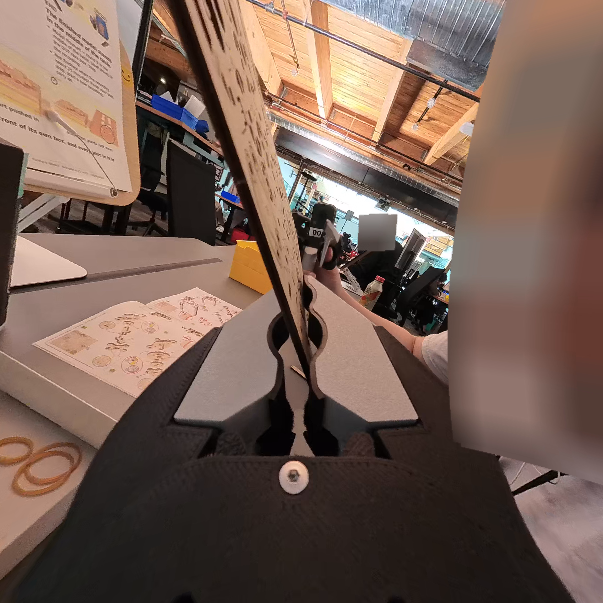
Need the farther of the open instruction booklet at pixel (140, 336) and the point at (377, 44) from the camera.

The point at (377, 44) is further.

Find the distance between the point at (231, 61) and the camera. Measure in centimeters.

Approximately 5.7 cm.

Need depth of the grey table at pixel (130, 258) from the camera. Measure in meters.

About 0.533 m from the camera.

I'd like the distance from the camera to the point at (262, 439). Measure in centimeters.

Looks like 25.7 cm.

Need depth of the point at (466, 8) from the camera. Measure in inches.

It's about 69.5 in away.

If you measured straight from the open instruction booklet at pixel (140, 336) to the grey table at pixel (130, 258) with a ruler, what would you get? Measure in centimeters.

Roughly 31.3 cm.

